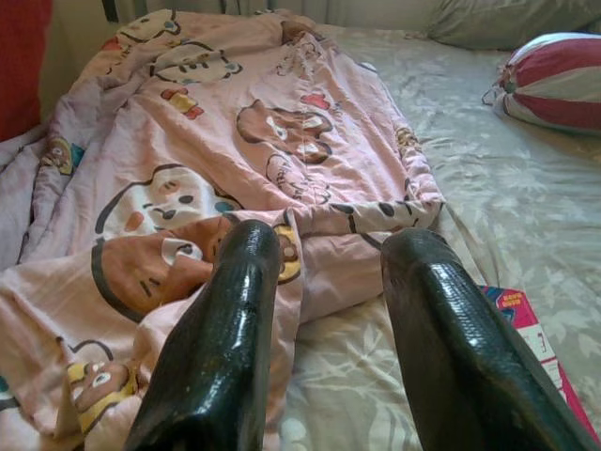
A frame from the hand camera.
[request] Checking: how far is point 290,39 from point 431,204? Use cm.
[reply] About 75.4 cm.
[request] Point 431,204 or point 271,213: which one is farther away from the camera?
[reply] I think point 431,204.
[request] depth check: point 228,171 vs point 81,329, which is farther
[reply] It's point 228,171.
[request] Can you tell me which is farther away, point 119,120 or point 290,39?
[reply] Point 290,39 is further.
